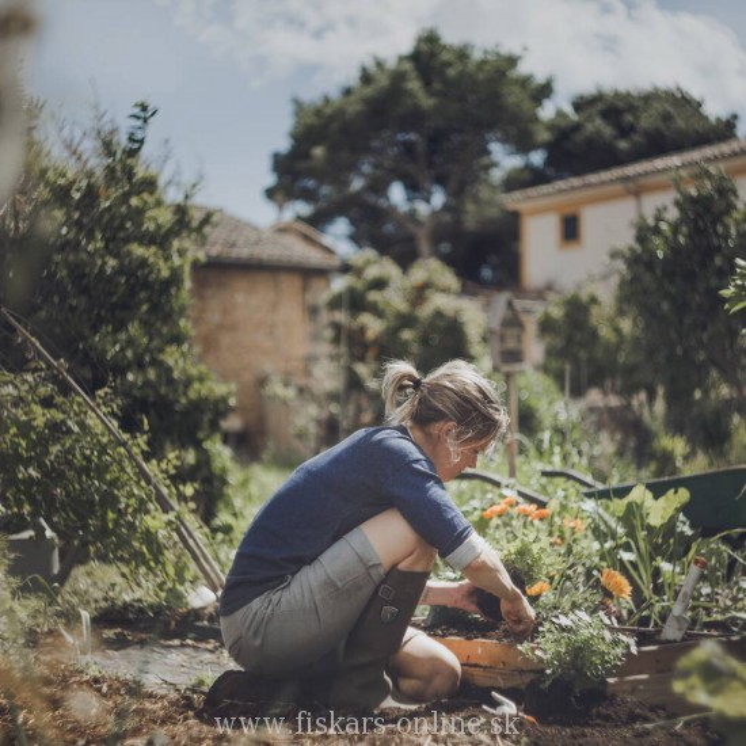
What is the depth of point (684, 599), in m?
3.297
